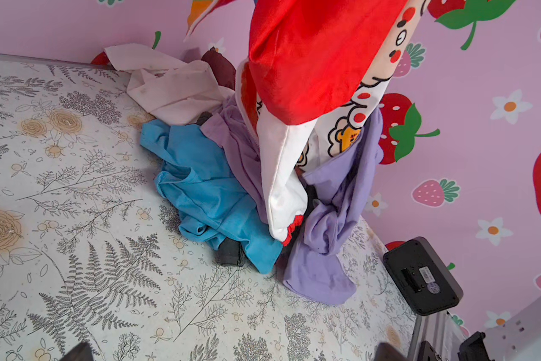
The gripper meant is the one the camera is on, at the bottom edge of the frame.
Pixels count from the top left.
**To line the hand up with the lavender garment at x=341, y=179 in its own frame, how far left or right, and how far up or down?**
right: 15.5 centimeters, down: 8.2 centimeters

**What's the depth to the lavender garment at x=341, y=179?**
approx. 41.2 centimeters

